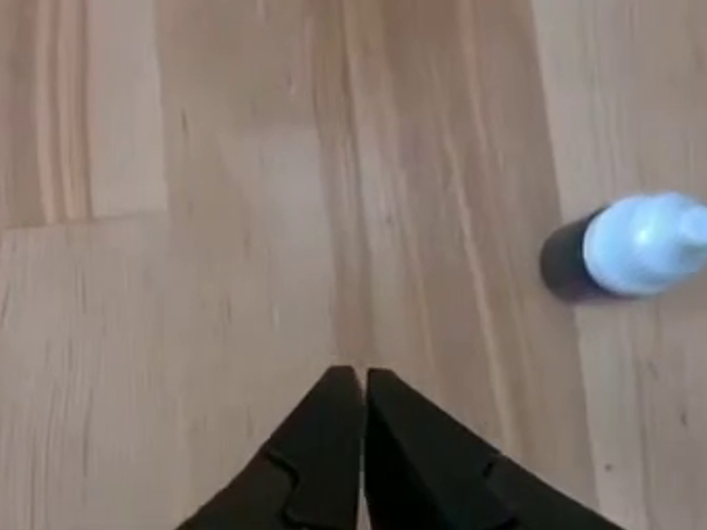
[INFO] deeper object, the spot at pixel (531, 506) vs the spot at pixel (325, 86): the spot at pixel (325, 86)
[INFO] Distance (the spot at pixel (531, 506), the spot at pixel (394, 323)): 8.8cm
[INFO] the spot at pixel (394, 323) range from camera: 15.0cm
